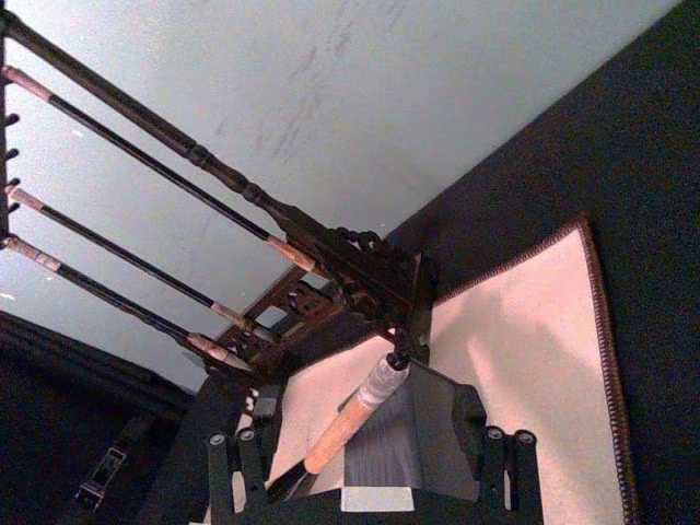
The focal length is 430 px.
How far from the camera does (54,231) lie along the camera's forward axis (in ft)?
2.259

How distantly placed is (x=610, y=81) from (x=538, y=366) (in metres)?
0.215

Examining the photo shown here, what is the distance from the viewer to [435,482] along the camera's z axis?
0.629 feet

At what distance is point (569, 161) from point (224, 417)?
600 mm

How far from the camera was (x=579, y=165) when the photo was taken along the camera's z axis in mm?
283

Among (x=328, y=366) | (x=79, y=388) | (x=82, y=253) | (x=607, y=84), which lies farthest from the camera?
(x=79, y=388)

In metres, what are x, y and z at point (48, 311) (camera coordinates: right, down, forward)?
(-0.651, 0.105, 0.930)

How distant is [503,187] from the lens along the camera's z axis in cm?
34.8

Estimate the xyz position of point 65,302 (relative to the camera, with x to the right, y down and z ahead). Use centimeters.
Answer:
(-58.2, 8.1, 87.9)

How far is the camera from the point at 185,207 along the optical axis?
0.568 meters

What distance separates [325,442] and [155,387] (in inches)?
38.12

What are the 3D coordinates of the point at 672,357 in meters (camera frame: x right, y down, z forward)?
(0.130, 0.038, 0.171)

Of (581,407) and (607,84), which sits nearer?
(581,407)

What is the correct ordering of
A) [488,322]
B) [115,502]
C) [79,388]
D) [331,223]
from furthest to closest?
[79,388], [115,502], [331,223], [488,322]

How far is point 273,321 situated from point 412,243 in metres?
0.367

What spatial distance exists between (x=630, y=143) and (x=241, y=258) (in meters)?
0.497

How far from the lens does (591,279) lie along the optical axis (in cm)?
22.0

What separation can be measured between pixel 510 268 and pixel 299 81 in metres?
0.257

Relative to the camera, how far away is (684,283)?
0.182 m

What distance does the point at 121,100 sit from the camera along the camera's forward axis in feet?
0.834

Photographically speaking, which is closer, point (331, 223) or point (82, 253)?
point (331, 223)

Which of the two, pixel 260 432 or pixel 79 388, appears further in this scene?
pixel 79 388

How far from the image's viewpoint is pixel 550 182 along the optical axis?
0.299 meters
